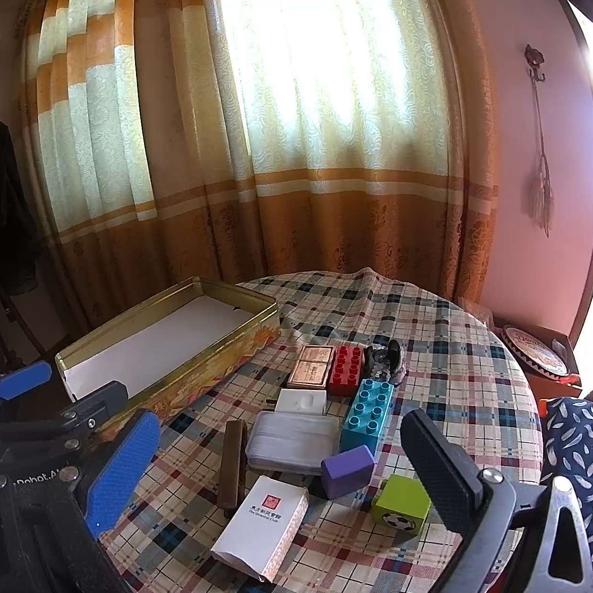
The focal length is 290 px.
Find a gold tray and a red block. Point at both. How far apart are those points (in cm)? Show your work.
Gold tray: at (192, 378), depth ~ 30.2 cm
Red block: at (348, 359), depth ~ 32.4 cm
Gap in the image plane ~ 17.2 cm
Depth gap = 32.4 - 30.2 = 2.2 cm
Distance = sqrt(gap in the image plane**2 + depth gap**2) = sqrt(17.2**2 + 2.2**2) = 17.3 cm
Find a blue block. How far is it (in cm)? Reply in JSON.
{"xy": [364, 423], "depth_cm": 22.4}
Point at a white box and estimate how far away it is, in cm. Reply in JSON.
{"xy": [258, 535], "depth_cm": 14.6}
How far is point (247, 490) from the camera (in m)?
0.22
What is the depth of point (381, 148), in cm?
56.1
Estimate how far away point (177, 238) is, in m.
0.81
